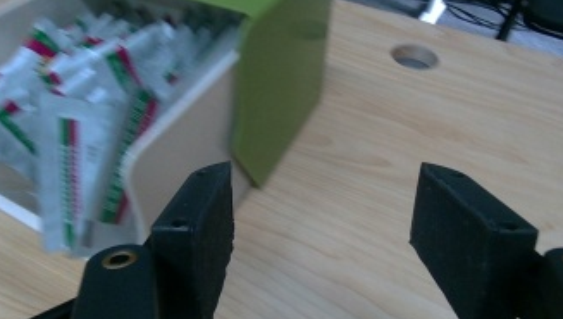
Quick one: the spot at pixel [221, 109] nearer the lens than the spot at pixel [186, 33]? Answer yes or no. Yes.
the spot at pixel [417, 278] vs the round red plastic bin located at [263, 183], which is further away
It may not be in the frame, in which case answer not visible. not visible
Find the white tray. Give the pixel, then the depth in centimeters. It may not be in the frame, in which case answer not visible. [181, 154], 16.1 cm
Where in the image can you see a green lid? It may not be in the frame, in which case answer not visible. [281, 64]
